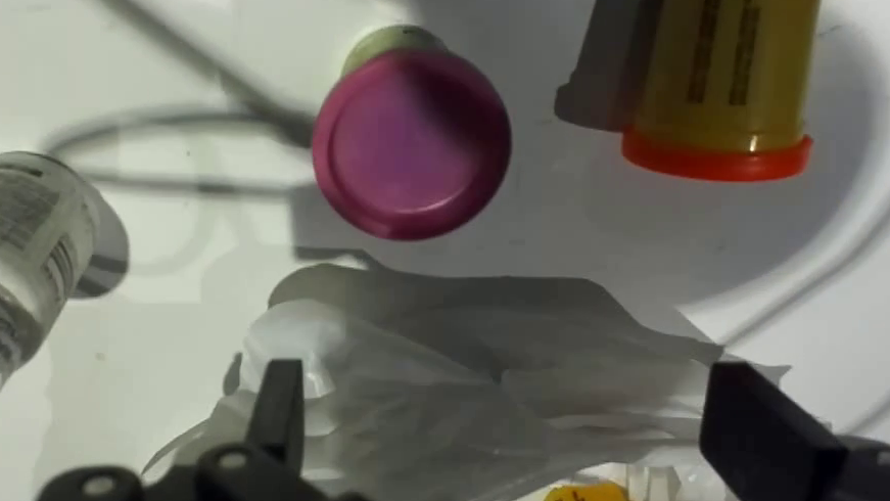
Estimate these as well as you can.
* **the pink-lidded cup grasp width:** 0.050 meters
